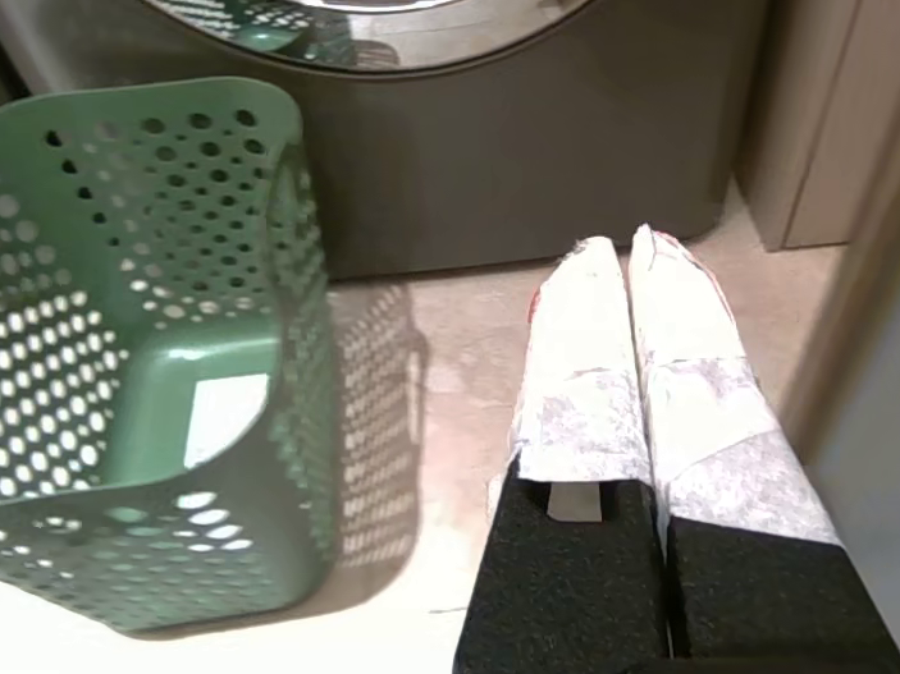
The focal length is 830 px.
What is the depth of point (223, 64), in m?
0.713
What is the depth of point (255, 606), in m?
0.693
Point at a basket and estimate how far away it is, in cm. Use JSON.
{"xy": [80, 344], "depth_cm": 78.5}
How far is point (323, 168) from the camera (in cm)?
81.1
